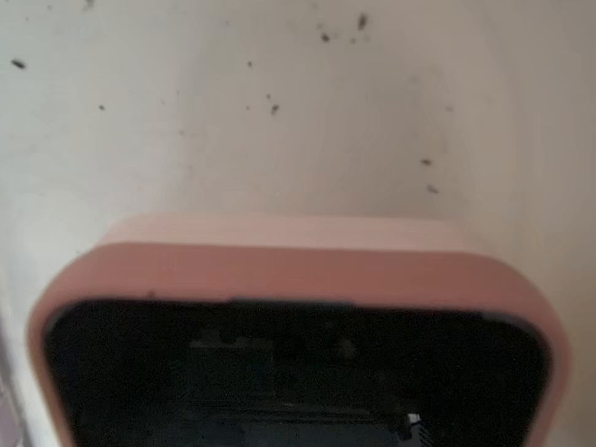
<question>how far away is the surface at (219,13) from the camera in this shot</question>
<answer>0.079 metres</answer>
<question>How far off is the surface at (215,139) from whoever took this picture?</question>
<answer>0.090 metres</answer>
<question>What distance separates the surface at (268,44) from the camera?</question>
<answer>0.081 metres</answer>
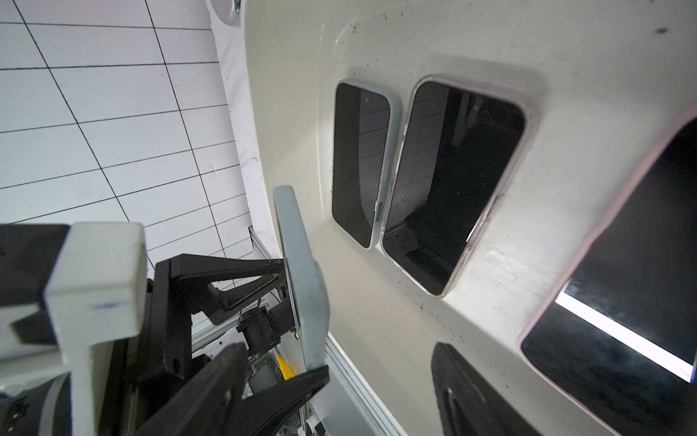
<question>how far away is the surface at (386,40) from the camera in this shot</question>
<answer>0.183 metres</answer>
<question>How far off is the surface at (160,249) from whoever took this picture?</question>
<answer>0.626 metres</answer>
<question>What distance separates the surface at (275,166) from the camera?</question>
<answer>0.265 metres</answer>
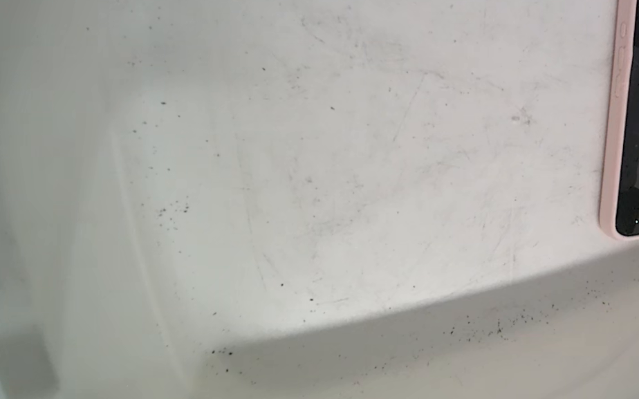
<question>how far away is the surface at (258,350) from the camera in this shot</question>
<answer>0.213 metres</answer>
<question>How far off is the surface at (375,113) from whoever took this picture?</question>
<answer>0.200 metres</answer>
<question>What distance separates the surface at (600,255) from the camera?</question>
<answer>0.256 metres</answer>
